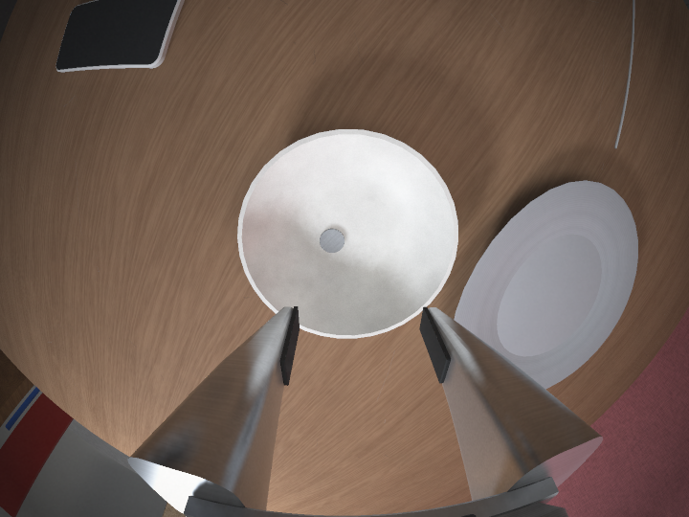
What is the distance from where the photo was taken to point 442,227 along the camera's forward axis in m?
0.184

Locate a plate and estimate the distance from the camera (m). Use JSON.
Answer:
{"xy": [554, 280], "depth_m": 0.226}

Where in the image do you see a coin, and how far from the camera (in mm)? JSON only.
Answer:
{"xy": [332, 240], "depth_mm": 207}

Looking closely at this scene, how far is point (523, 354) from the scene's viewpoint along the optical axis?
10.27 inches

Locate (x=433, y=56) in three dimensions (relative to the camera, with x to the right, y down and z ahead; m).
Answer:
(0.061, -0.139, 0.161)

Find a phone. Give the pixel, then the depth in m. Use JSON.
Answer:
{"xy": [122, 38], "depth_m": 0.134}

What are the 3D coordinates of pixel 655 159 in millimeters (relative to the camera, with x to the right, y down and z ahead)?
(349, -111, 177)

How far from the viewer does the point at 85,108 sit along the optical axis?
160 mm

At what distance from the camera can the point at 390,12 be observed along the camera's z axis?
0.486 feet

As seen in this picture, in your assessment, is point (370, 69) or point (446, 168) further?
point (446, 168)

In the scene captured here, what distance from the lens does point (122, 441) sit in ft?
1.187

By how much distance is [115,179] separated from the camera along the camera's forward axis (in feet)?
0.617

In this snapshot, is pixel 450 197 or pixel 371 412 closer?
pixel 450 197

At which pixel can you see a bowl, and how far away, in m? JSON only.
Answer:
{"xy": [373, 221], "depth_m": 0.204}

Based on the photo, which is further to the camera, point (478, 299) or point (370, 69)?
point (478, 299)

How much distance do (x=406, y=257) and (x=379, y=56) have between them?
144 mm

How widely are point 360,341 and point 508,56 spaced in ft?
0.875

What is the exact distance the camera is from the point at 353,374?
26.7 centimetres

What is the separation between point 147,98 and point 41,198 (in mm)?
188

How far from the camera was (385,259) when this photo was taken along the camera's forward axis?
0.707 ft

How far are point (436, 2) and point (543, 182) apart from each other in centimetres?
16.3
